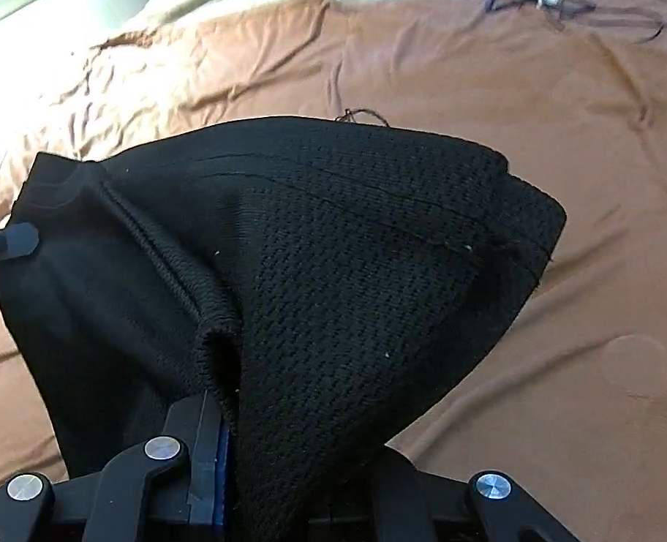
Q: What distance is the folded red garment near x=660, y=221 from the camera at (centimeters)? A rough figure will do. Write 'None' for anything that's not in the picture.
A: None
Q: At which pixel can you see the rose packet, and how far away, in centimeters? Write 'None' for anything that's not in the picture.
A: None
